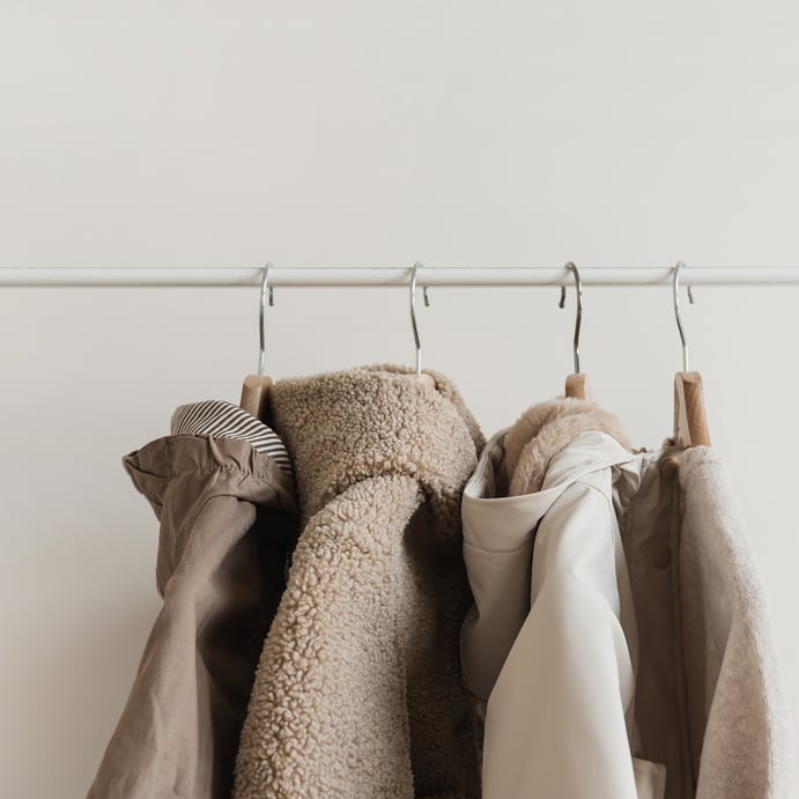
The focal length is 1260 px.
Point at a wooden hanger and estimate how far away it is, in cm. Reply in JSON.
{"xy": [688, 386], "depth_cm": 96.4}
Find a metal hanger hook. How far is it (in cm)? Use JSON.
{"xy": [578, 311], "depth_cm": 100.1}
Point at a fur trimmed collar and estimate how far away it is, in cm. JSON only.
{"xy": [552, 438], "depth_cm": 89.4}
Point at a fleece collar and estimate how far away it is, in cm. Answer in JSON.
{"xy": [376, 434], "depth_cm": 86.8}
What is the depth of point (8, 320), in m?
1.303
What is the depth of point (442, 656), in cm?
92.5
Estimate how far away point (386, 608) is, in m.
0.832
